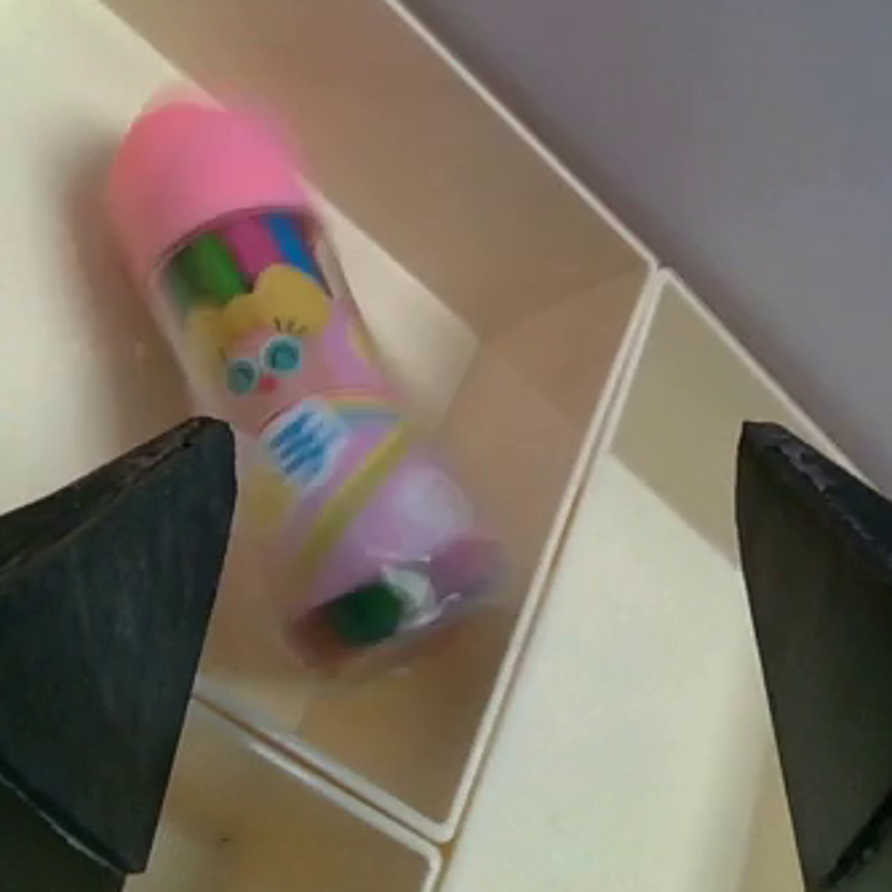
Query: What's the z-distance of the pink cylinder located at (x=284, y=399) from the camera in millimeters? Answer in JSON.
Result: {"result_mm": 206}
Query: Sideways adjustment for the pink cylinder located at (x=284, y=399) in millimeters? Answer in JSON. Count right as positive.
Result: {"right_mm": -40}
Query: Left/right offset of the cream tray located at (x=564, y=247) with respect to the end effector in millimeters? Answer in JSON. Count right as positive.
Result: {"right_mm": 17}
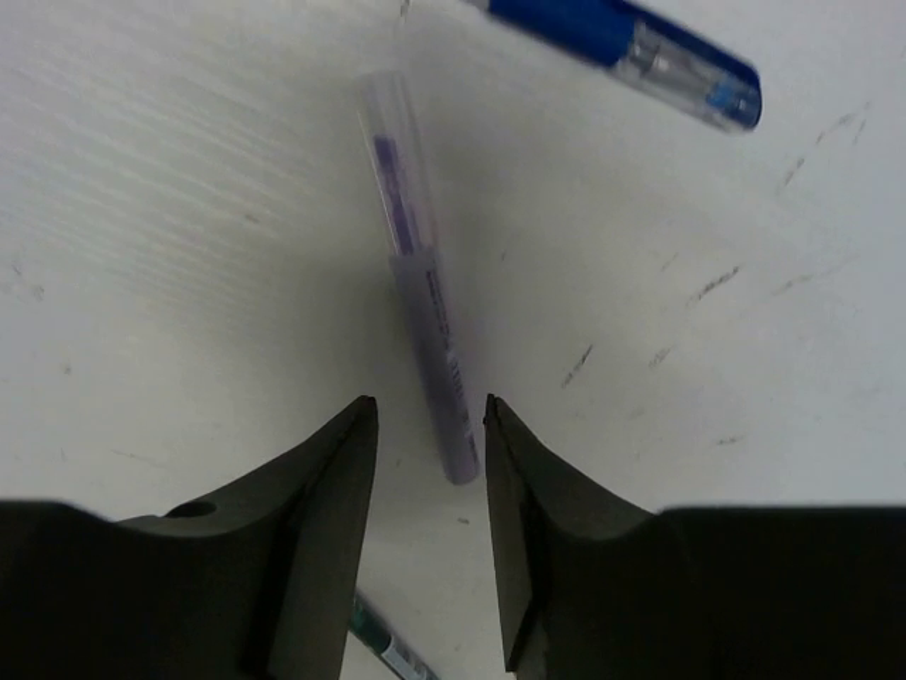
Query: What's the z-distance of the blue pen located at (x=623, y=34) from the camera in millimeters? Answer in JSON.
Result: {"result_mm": 113}
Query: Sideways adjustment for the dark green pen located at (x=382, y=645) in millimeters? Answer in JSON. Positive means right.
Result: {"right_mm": -21}
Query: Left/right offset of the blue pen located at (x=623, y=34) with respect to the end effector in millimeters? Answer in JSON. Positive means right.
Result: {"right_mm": 41}
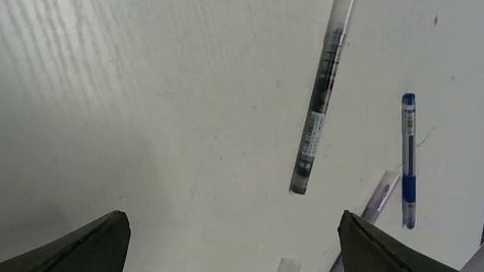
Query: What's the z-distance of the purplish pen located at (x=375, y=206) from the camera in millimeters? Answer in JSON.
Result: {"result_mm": 352}
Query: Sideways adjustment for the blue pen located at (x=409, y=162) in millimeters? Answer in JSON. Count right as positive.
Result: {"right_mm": 152}
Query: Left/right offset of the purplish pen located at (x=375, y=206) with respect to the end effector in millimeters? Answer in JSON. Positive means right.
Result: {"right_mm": 116}
